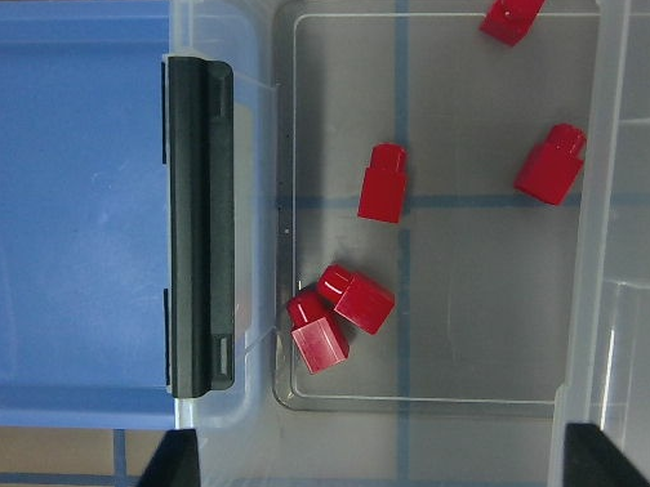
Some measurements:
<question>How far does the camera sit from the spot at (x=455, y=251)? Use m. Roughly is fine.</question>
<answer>I'd estimate 0.48 m.</answer>
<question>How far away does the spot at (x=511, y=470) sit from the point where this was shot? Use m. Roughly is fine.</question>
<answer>Its depth is about 0.51 m.</answer>
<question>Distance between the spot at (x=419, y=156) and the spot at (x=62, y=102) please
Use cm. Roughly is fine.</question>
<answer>About 29 cm.</answer>
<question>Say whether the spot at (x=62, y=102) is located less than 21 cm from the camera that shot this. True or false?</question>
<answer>False</answer>
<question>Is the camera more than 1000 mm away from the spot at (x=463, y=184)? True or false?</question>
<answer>False</answer>
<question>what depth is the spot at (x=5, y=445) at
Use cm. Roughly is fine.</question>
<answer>Roughly 55 cm.</answer>
